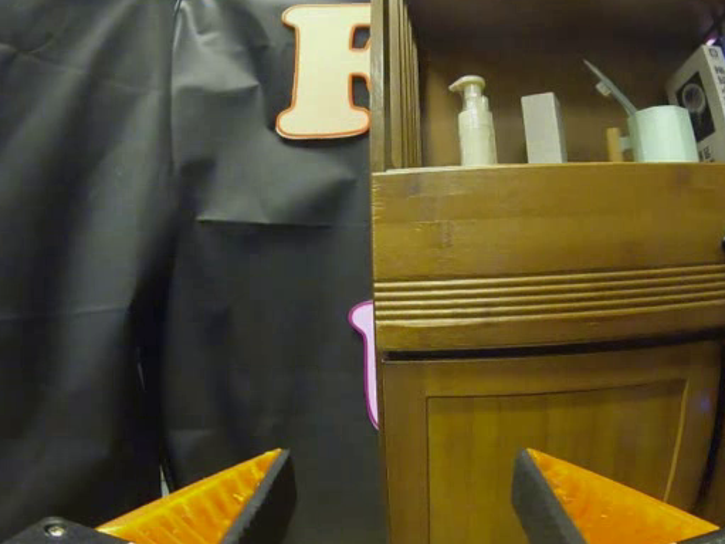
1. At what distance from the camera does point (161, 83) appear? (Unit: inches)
25.8 inches.
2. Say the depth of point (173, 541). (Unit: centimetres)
8.4 centimetres.
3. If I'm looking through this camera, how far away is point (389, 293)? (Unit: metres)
0.302 metres.
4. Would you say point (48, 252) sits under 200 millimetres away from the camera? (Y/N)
N.
